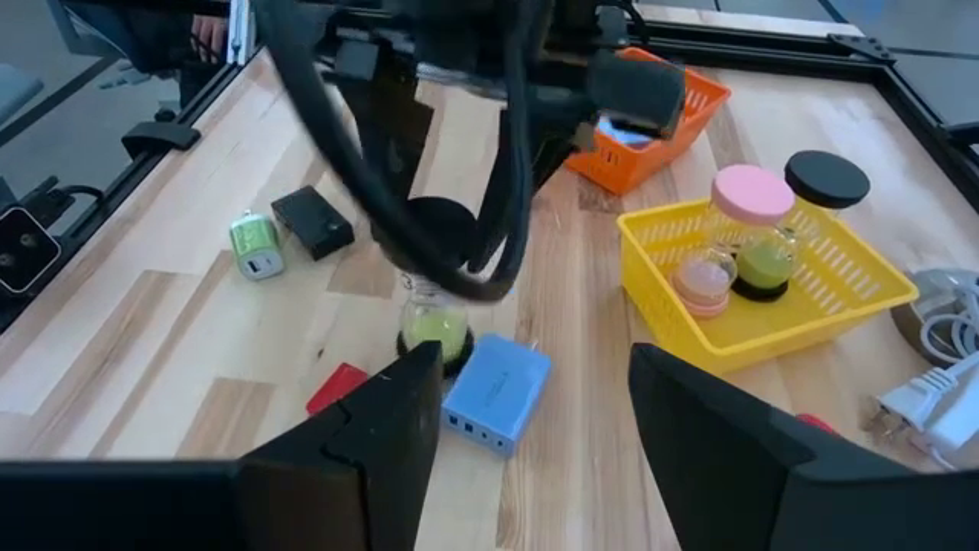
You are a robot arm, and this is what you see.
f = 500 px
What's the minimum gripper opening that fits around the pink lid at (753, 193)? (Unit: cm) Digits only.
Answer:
4.4
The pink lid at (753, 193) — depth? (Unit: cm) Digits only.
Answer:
27.8
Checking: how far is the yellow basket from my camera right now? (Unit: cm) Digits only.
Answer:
32.4
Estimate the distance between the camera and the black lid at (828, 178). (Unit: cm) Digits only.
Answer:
29.3
